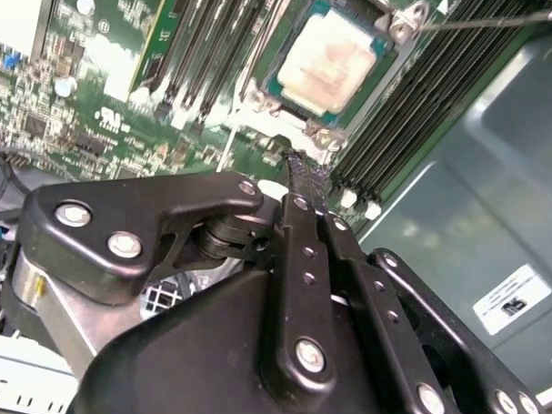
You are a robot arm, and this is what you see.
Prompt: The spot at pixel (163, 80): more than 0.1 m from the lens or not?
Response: yes

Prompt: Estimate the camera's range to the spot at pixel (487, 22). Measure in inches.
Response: about 7.5 in

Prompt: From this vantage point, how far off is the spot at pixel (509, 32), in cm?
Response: about 19.4 cm

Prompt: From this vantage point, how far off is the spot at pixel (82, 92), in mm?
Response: about 201 mm

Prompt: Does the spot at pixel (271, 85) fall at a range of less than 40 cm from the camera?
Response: yes

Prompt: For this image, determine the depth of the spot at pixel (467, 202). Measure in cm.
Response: about 19.4 cm

